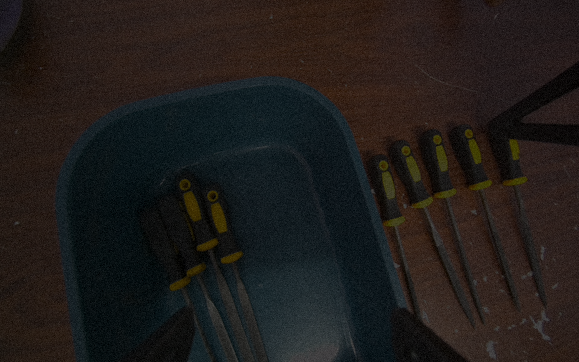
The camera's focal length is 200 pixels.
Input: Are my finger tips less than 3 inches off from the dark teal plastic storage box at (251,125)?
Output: No.
